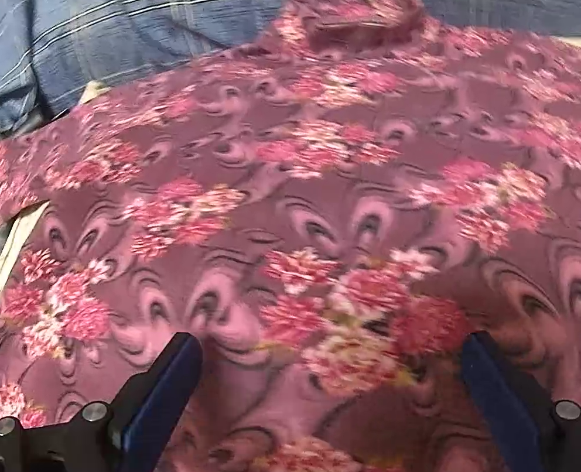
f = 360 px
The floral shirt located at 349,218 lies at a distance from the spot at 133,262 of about 0.097 m.
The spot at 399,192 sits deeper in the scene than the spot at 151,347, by 0.036 m.
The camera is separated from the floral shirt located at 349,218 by 0.152 m.
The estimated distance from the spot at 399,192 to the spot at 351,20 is 0.221 m.
